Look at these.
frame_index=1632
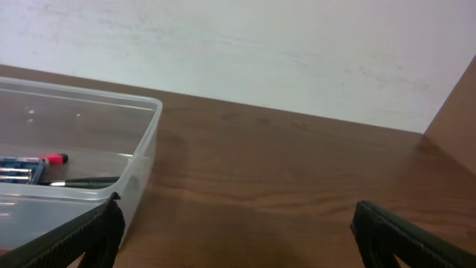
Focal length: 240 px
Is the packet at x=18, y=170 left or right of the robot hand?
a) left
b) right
a
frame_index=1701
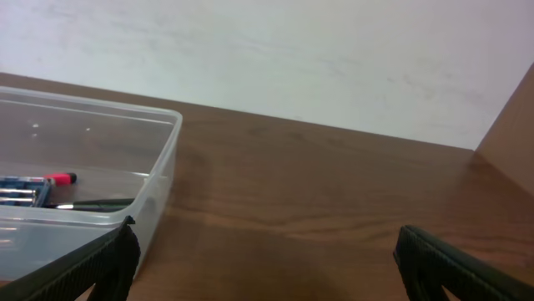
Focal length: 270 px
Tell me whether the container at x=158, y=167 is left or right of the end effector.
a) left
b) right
a
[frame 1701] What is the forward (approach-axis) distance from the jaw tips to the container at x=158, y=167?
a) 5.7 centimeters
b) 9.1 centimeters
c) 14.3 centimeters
c
